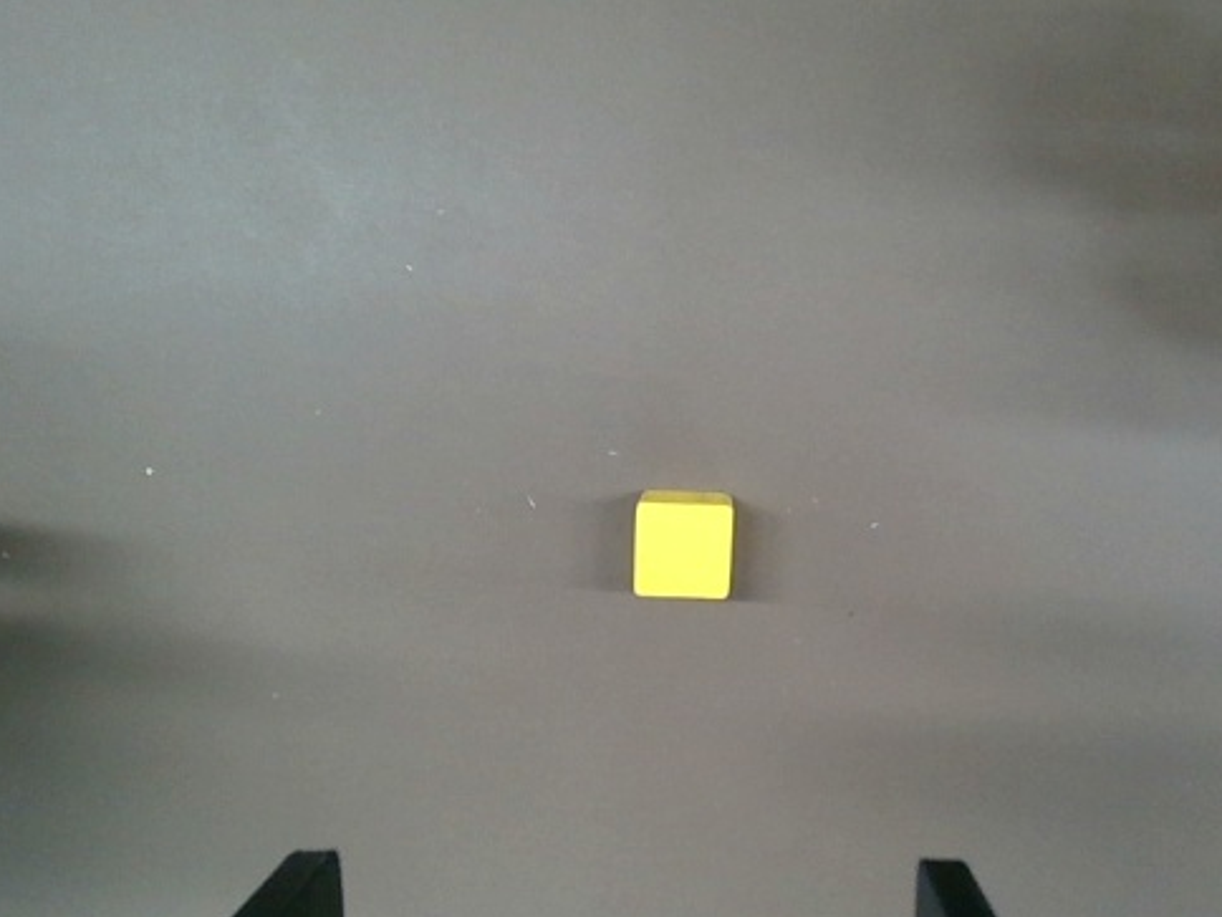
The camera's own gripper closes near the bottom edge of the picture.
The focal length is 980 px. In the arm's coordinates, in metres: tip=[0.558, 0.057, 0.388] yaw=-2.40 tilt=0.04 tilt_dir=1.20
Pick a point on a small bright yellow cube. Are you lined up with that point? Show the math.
Small bright yellow cube: pixel (682, 529)
Going straight down, the gripper lands at: (700, 554)
Gap right in the image: about -0.009 m
Gap up in the image: about 0.014 m
Image right, in the arm's axes = (cos(yaw), sin(yaw)) = (cos(-2.40), sin(-2.40)) = (-0.737, -0.675)
Image up, in the arm's axes = (-sin(yaw), cos(yaw)) = (0.675, -0.737)
Move = gap right * image right + gap up * image up = -0.009 * (-0.737, -0.675) + 0.014 * (0.675, -0.737) = (0.016, -0.004) m
New position = tip + move = (0.558, 0.057) + (0.016, -0.004) = (0.574, 0.053) m
Distance to move = sqrt(0.016^2 + (-0.004)^2) = 0.016 m
Lined up (within 0.02 m)? 0.016 < 0.02, so yes
